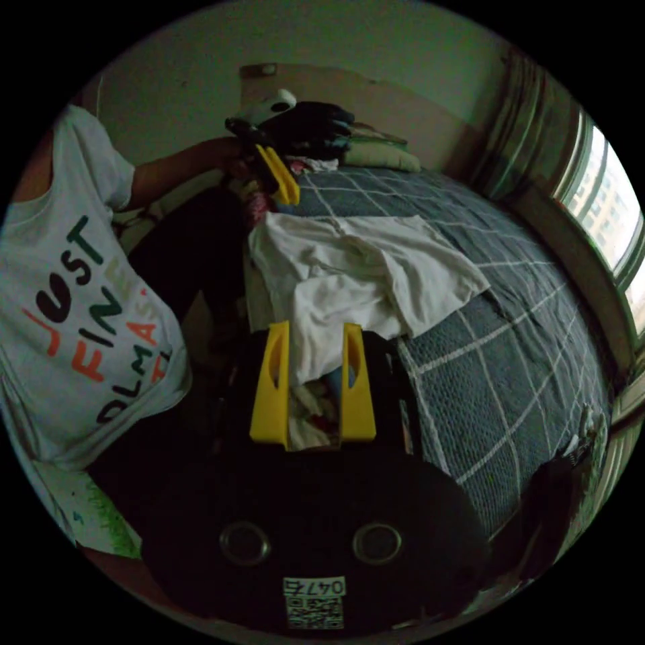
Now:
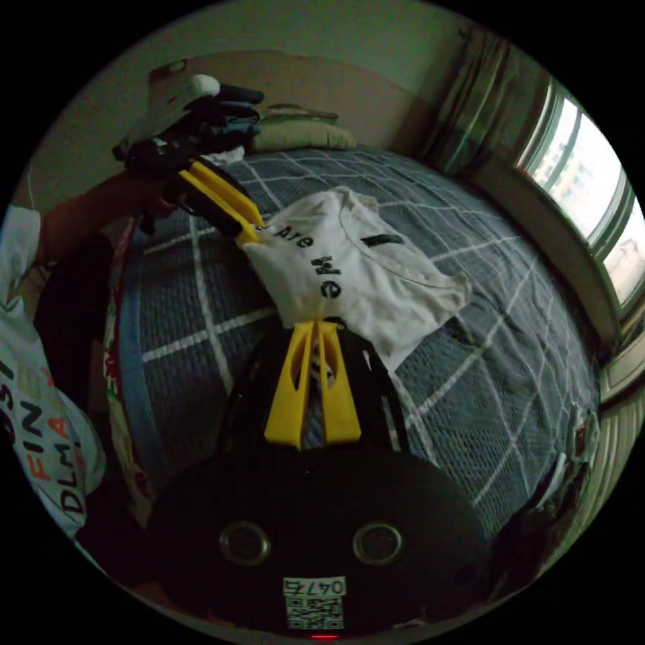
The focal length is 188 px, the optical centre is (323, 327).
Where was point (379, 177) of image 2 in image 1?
[440, 200]
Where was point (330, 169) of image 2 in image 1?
[405, 190]
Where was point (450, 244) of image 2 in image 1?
[492, 257]
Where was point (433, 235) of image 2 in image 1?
[481, 250]
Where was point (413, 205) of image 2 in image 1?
[467, 226]
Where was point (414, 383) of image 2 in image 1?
[474, 326]
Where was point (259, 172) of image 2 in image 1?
[358, 184]
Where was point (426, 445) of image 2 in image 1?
[483, 364]
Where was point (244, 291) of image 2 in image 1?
hidden
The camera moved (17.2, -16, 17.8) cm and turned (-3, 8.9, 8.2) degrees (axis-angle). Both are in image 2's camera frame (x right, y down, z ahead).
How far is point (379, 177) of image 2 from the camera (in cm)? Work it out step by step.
In image 1: (440, 200)
Lens distortion: too large to triangulate
Estimated depth ~ 65.3 cm
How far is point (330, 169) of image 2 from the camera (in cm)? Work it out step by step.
In image 1: (405, 190)
Lens distortion: too large to triangulate
Estimated depth ~ 59.6 cm
